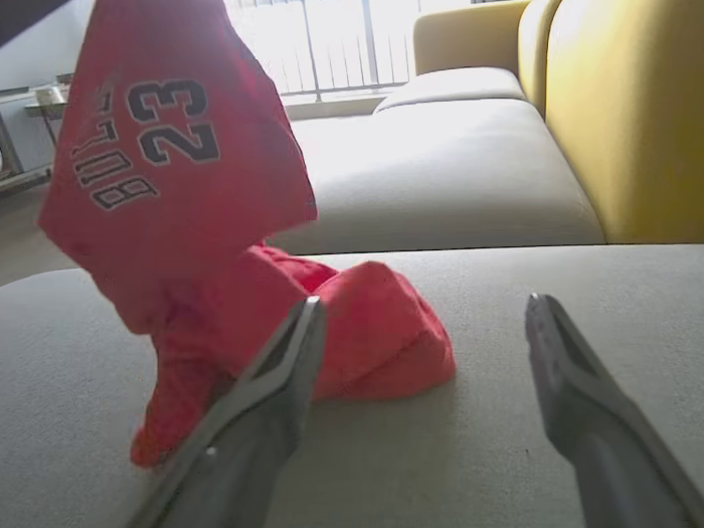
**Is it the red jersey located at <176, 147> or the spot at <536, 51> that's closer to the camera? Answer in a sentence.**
Between the red jersey located at <176, 147> and the spot at <536, 51>, the one closer to the camera is the red jersey located at <176, 147>.

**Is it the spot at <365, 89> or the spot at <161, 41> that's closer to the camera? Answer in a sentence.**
Between the spot at <365, 89> and the spot at <161, 41>, the one closer to the camera is the spot at <161, 41>.

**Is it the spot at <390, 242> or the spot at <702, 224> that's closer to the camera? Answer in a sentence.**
Between the spot at <390, 242> and the spot at <702, 224>, the one closer to the camera is the spot at <702, 224>.

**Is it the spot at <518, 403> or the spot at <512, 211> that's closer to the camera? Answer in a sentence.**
Between the spot at <518, 403> and the spot at <512, 211>, the one closer to the camera is the spot at <518, 403>.

